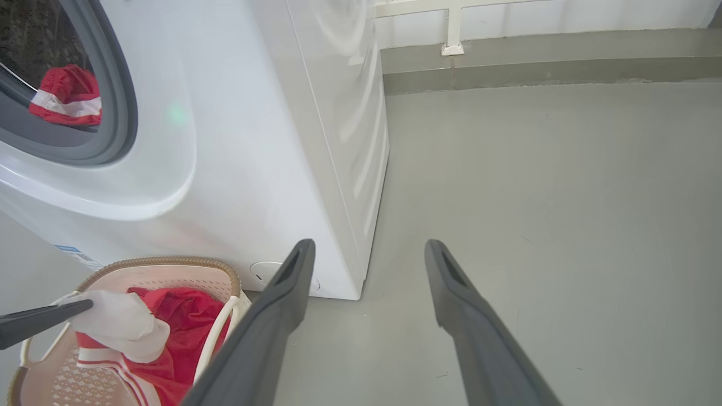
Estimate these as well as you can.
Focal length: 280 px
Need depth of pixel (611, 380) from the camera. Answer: approx. 31.5 centimetres
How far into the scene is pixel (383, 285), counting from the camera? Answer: approx. 45.5 centimetres
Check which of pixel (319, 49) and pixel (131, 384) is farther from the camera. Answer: pixel (131, 384)
